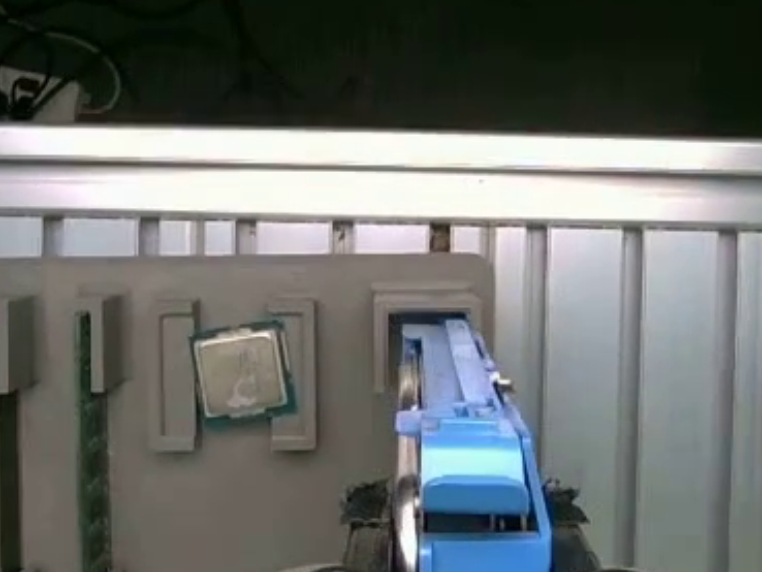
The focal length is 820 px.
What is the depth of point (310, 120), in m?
1.146
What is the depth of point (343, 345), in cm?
32.6
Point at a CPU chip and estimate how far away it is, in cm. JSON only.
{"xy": [240, 372], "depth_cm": 31.3}
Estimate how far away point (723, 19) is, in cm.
115.1
